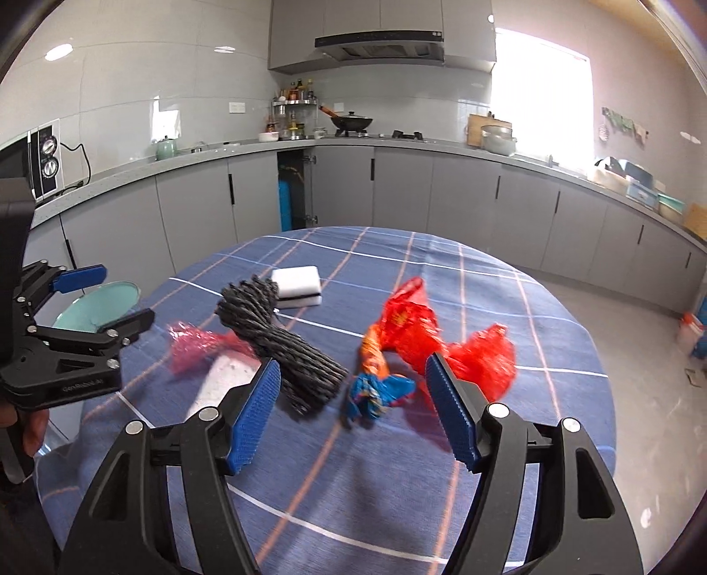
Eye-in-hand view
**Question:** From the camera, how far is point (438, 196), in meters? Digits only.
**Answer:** 1.609

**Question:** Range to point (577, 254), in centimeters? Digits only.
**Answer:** 138.8

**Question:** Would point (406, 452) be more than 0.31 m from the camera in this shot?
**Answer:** No

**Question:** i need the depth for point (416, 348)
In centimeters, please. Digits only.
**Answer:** 20.3

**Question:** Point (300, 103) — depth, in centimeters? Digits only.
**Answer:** 193.5

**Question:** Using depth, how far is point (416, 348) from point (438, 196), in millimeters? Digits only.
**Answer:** 1628

